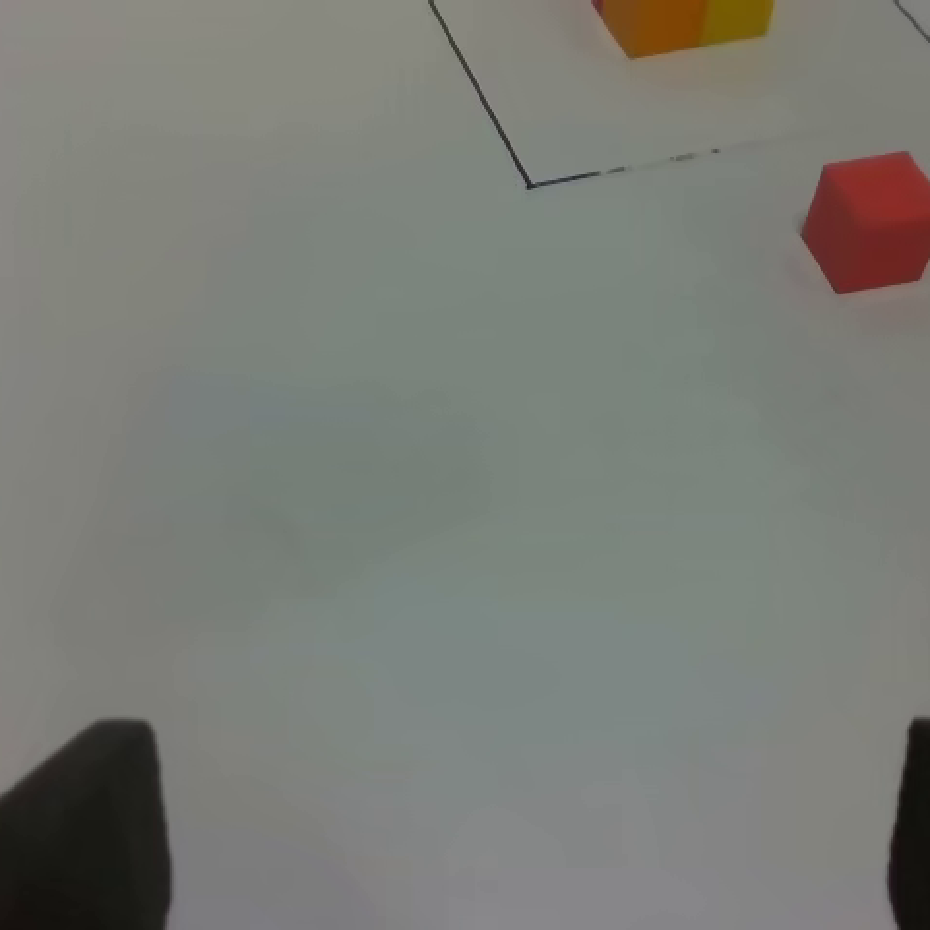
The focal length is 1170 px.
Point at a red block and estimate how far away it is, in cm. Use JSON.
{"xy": [874, 223], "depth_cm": 47.0}
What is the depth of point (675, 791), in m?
0.364
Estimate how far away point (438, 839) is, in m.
0.352
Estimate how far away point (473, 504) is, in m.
0.428
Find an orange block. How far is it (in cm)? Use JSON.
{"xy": [663, 33], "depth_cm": 59.3}
